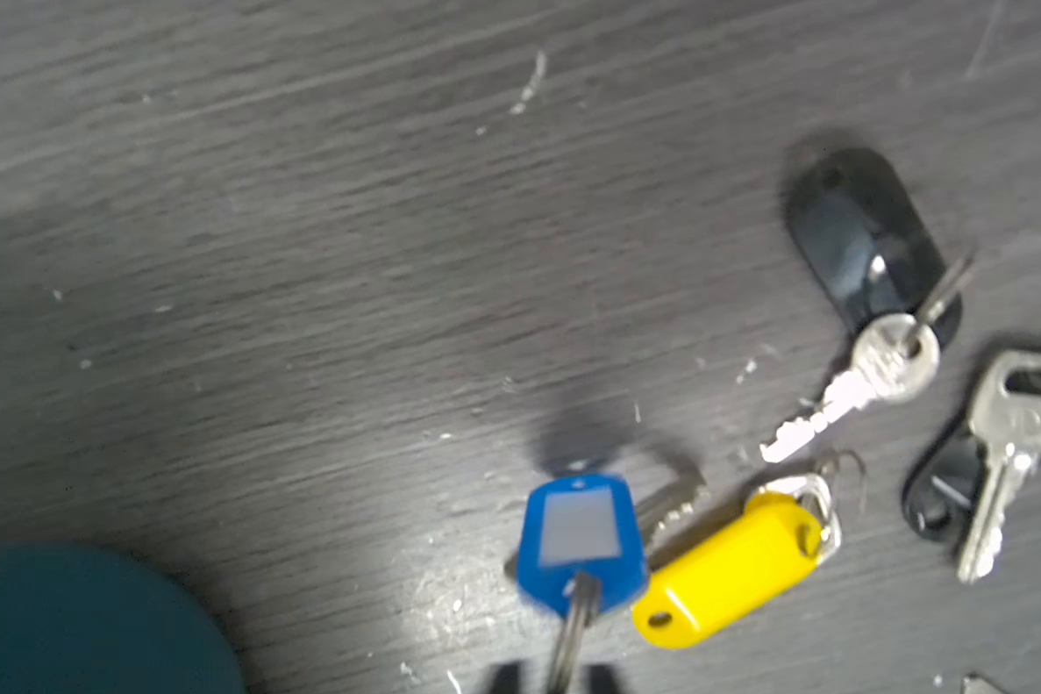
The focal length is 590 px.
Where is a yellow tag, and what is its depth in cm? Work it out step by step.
Location: (757, 557)
Edges: (646, 639), (810, 513)
Size in the image = sqrt((810 - 646)^2 + (639 - 513)^2) = 207 px
Physical size: about 4.7 cm
Distance from the camera = focal length * physical size / size in the image = 590 * 4.7 / 207 = 13.4 cm
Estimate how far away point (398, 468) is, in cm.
13.4
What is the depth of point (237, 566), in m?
0.140
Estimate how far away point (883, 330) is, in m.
0.125
